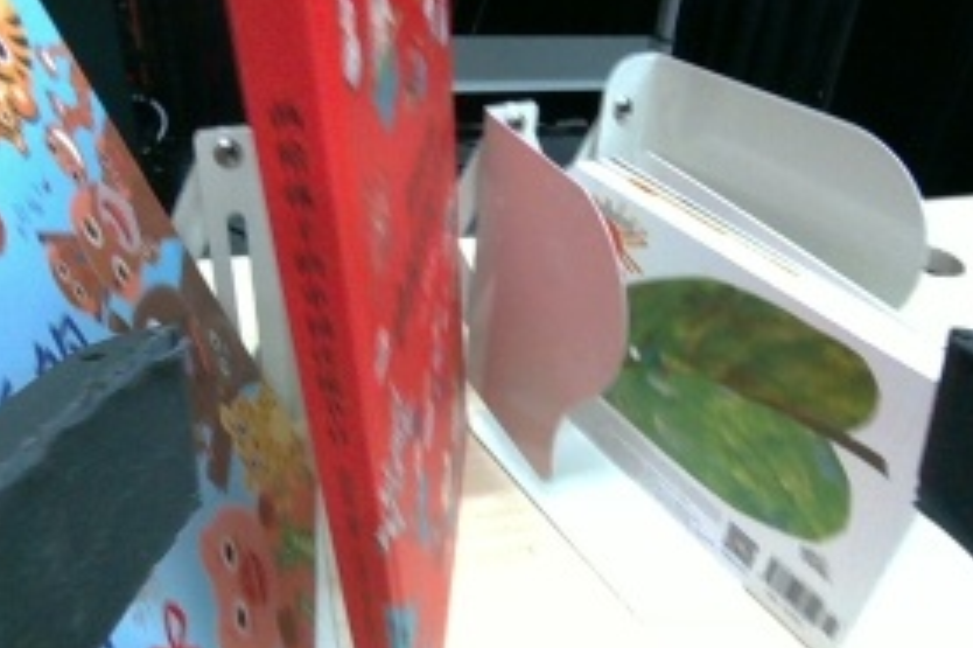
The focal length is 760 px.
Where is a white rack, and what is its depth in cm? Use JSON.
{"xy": [778, 159], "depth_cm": 26.9}
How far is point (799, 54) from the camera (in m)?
2.658
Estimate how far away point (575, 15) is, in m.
2.246
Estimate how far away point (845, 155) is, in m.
0.245
